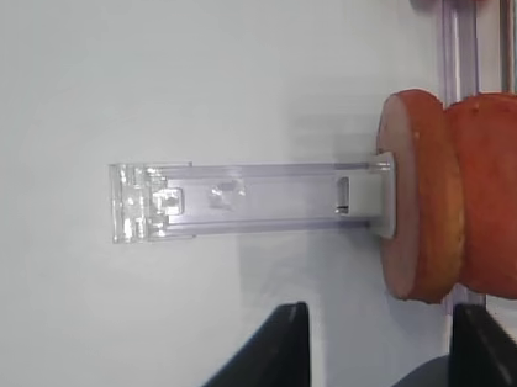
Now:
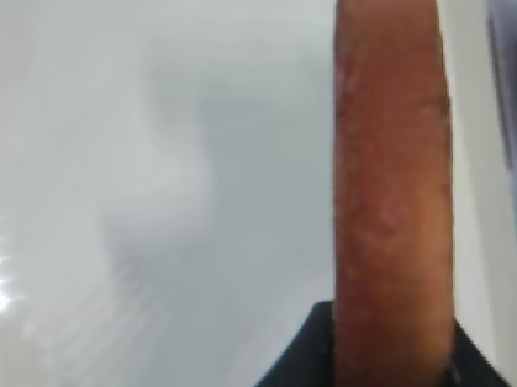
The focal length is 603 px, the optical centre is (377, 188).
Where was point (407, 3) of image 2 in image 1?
moved
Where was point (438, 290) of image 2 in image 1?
moved
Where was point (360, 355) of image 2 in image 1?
moved
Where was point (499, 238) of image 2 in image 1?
out of view
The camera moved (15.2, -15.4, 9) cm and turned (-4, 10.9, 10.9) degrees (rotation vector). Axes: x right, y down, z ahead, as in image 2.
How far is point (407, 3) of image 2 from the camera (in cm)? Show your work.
Same point in image 1: it moved, so can't triangulate
Depth by eye: about 8.9 cm
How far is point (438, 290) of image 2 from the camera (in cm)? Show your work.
Same point in image 1: it moved, so can't triangulate
Depth by eye: about 8.1 cm
